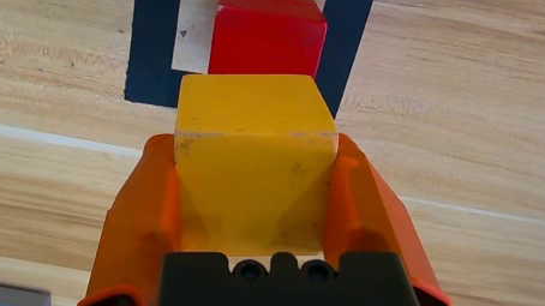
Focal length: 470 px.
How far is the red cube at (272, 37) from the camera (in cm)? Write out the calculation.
Physical size: about 4.0 cm
Opposite edges: (212, 28), (323, 46)
Apparent size = sqrt((323 - 212)^2 + (46 - 28)^2) = 112 px
Depth = focal length * physical size / apparent size = 470 * 4.0 / 112 = 16.8 cm
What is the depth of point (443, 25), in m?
0.205
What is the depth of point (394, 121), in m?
0.227
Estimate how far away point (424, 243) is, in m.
0.260
